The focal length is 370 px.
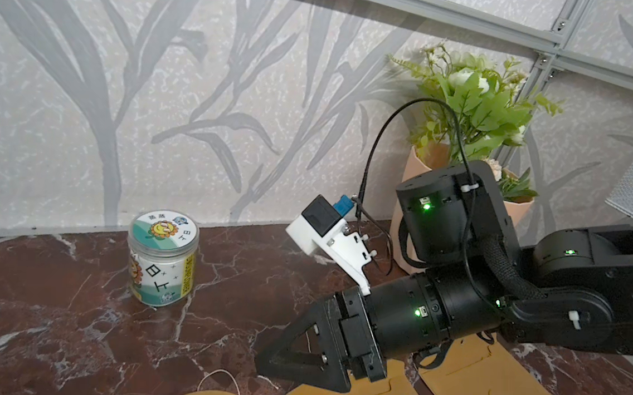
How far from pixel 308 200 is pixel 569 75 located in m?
0.575

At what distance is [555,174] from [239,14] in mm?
700

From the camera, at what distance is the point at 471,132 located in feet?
2.047

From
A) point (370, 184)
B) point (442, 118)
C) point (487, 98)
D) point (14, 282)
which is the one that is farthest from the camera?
point (370, 184)

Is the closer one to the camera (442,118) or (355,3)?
(355,3)

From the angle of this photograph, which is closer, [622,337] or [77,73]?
[622,337]

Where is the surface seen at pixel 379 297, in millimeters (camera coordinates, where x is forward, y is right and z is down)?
(308, 50, 78)

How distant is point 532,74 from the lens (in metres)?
0.822

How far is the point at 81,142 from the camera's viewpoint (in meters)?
0.511

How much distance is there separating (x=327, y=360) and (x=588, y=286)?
0.179 m

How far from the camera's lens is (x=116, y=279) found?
0.477m

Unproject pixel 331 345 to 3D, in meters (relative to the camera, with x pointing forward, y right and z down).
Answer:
(0.280, 0.010, 0.105)

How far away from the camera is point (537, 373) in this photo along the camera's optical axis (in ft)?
1.827

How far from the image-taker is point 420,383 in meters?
0.480

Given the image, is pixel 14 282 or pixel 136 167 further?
pixel 136 167

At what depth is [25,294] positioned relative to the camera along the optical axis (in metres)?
0.419

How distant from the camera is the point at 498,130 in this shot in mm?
606

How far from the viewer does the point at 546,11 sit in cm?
77.4

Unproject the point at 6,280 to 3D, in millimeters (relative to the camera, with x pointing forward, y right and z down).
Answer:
(426, -377, 95)

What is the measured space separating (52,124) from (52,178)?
0.257 ft

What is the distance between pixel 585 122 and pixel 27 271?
38.31 inches

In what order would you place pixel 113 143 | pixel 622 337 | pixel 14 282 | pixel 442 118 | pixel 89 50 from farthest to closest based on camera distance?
1. pixel 442 118
2. pixel 113 143
3. pixel 89 50
4. pixel 14 282
5. pixel 622 337

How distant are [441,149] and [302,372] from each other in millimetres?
487
